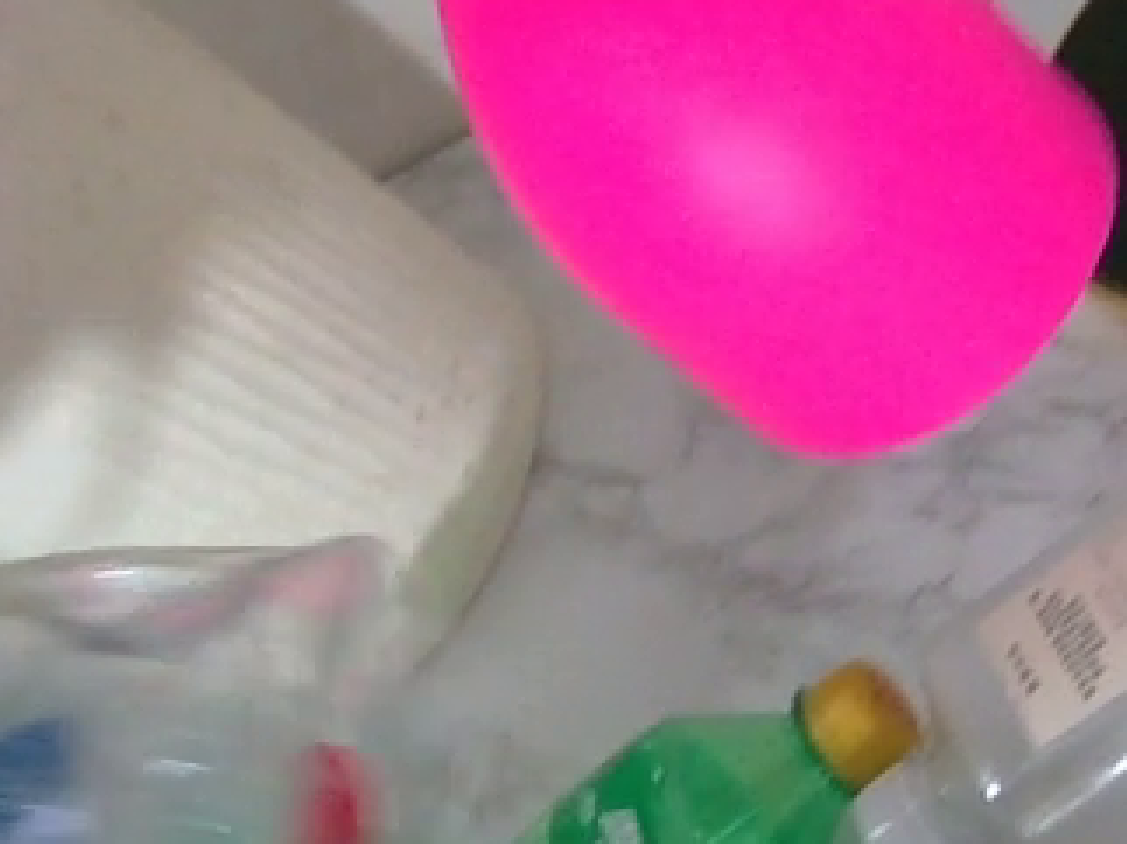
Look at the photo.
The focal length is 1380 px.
1. I'm wondering how far the cap at column 859, row 719 is from the green bottle at column 701, row 831. A rough figure will do.
2 inches
2. How much is the width of the cap at column 859, row 719? A rough figure will do.
1 inch
